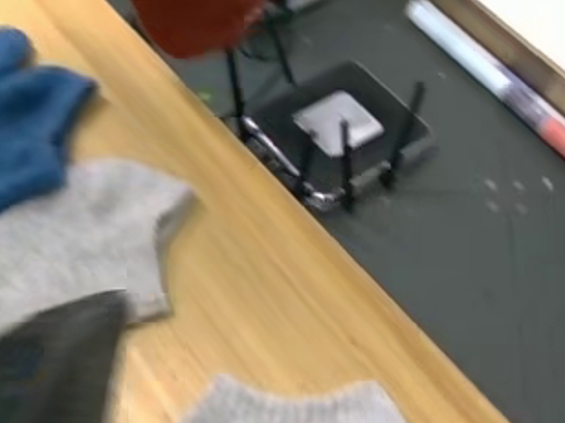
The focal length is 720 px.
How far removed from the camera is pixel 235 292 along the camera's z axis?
0.322m

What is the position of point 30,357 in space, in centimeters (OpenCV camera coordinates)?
(-2.7, 1.6, 7.8)

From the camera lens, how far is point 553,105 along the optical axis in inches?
50.65

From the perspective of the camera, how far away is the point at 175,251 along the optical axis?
0.336m

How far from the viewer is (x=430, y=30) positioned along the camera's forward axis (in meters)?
1.443

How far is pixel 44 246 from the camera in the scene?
1.088ft

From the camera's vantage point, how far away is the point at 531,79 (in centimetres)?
131.0

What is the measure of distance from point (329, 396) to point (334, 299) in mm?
47

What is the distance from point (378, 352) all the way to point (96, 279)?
128mm

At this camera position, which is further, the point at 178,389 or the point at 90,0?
the point at 90,0

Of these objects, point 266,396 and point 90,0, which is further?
point 90,0

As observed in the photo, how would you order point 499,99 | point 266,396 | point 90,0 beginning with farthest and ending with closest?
point 499,99 > point 90,0 > point 266,396

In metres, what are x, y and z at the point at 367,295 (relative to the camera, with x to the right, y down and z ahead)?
(0.038, 0.038, 0.319)

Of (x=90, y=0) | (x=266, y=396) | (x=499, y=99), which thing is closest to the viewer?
(x=266, y=396)

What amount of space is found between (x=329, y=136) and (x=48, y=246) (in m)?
0.984

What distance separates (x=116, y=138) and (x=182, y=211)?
0.204 feet

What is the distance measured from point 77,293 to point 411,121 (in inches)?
38.12

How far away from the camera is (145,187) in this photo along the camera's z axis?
0.350m

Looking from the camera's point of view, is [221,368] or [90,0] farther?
[90,0]

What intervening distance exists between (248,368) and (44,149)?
5.93 inches

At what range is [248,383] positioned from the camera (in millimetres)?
297

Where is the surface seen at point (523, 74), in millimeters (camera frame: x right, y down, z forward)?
(448, -254, 1324)

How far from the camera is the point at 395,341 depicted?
11.98 inches
